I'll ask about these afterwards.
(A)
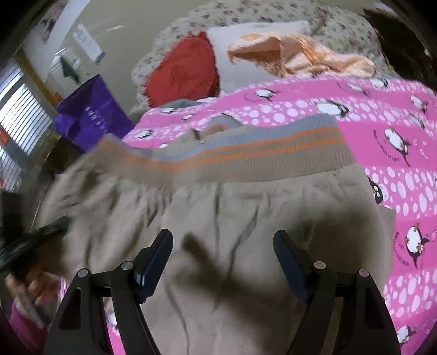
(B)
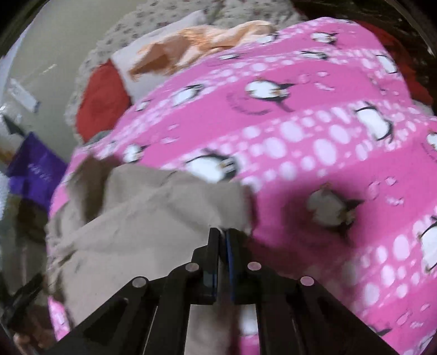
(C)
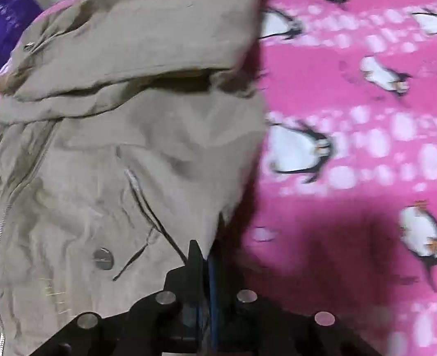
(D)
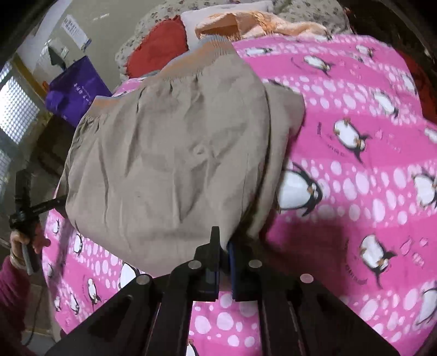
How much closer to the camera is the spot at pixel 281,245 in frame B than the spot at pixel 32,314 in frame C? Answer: 2.8 cm
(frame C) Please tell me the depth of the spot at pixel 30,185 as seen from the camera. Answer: 20.6 cm
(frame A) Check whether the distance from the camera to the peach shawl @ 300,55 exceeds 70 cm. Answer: no
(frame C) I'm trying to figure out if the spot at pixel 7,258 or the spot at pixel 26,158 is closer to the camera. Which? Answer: the spot at pixel 7,258
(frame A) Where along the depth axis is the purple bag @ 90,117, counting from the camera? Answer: 45.4 cm
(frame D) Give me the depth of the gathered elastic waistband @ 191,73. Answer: 16.8 cm
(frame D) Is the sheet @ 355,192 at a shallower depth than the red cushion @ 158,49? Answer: yes
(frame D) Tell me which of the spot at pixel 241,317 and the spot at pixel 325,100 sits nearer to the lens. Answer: the spot at pixel 241,317
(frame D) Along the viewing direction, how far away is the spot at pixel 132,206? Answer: 13.5 cm
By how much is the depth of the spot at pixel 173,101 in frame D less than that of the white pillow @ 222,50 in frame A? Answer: 29.9 cm
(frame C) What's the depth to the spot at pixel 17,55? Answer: 31.6 cm
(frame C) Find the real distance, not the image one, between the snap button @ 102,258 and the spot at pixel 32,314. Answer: 9.7 cm
